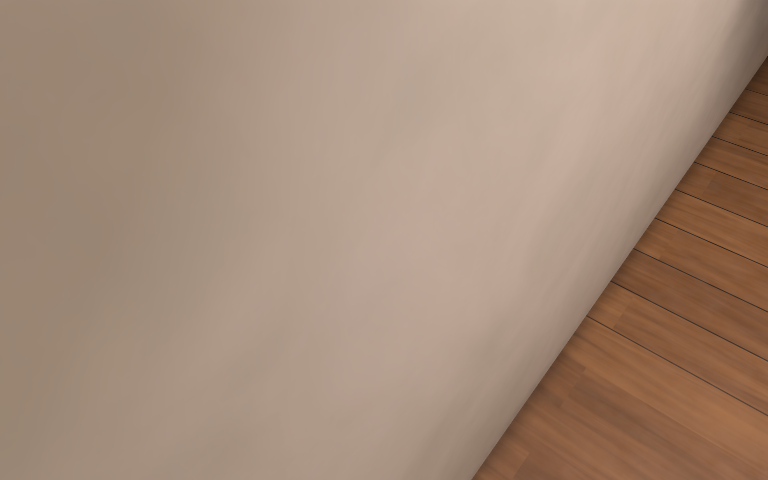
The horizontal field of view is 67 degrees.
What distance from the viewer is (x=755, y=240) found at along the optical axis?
1695 millimetres

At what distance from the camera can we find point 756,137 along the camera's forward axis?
1.923 meters

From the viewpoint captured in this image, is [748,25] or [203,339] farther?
[748,25]

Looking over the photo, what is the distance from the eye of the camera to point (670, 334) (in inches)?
61.55

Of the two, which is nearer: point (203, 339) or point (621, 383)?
point (203, 339)

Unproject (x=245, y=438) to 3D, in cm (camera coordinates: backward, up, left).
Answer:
(-50.0, -17.1, 11.9)

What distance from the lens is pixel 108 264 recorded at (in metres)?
0.308

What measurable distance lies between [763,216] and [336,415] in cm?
165.0

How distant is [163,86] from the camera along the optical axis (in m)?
0.286

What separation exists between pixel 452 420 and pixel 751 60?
162.9 centimetres

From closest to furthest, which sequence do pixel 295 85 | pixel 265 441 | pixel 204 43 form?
pixel 204 43 → pixel 295 85 → pixel 265 441

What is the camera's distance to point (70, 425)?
339 millimetres

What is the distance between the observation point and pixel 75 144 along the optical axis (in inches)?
10.41

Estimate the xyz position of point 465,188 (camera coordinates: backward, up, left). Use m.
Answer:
(-0.615, 0.055, -0.087)

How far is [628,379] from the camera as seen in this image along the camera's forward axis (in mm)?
1508

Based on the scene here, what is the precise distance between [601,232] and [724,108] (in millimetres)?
978

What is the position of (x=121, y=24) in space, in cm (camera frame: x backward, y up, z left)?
(-25.6, 9.5, 11.6)

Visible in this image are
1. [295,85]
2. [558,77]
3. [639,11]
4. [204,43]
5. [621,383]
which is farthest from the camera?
[621,383]

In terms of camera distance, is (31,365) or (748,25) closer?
(31,365)

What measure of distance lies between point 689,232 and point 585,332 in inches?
18.82

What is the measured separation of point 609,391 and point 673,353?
0.207 metres

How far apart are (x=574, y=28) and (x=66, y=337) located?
0.584 meters

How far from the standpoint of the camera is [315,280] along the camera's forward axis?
471mm
